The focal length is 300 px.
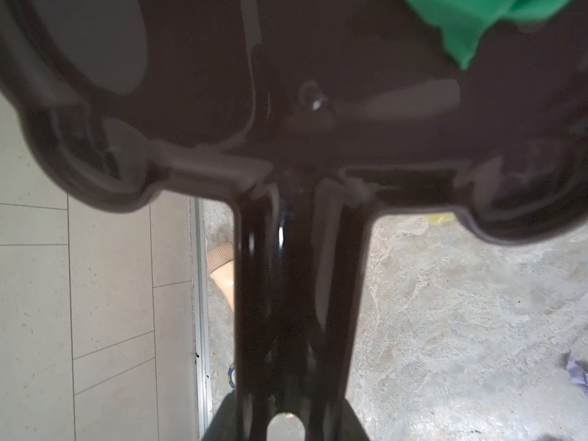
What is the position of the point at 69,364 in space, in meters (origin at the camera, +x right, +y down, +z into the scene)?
(-0.252, 0.151, 0.320)

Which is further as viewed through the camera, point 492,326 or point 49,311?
point 492,326

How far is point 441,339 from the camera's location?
14.13 inches

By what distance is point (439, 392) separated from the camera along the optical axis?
356 mm

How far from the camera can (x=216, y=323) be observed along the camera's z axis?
0.450 m

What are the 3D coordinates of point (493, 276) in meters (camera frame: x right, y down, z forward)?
(0.224, 0.060, 0.347)

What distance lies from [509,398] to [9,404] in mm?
514

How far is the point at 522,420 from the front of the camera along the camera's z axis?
0.330 metres

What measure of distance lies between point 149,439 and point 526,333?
0.499 m

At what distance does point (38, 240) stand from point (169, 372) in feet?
0.866

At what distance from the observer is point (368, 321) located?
38.5cm

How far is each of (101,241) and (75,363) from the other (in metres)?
0.135

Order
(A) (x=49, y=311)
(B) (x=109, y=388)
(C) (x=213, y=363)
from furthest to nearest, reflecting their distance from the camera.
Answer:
1. (C) (x=213, y=363)
2. (B) (x=109, y=388)
3. (A) (x=49, y=311)

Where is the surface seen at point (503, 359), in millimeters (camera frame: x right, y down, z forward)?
(233, 145, 339)

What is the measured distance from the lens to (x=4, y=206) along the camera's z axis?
281mm

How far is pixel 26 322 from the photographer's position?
0.287 m

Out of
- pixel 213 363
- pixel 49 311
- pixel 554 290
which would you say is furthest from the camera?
pixel 213 363

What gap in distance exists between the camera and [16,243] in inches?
11.26

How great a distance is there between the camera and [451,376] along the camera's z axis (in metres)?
0.353

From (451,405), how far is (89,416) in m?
0.425

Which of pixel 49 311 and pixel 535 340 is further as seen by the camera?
pixel 535 340

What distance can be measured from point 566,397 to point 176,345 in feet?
1.646

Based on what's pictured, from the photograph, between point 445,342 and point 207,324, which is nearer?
point 445,342
